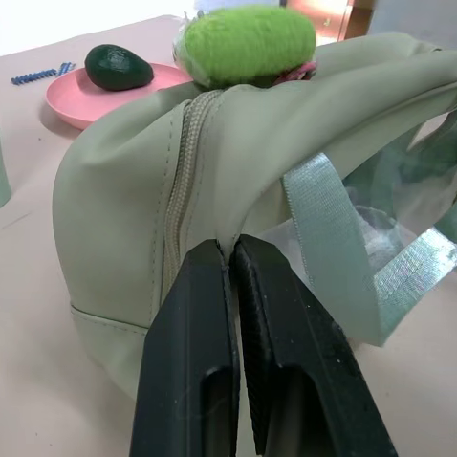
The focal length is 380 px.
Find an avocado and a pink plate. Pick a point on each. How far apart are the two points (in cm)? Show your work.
Avocado: at (114, 67), depth ≈ 47.2 cm
Pink plate: at (80, 102), depth ≈ 47.5 cm
Offset in the image plane ≈ 6.2 cm
Depth offset = 47.5 − 47.2 = 0.3 cm
Straight-line distance = √(offset in the image plane² + depth offset²) = √(6.2² + 0.3²) = 6.2 cm
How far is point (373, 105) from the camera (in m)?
0.120
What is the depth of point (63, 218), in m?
0.145
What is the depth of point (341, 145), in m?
0.122
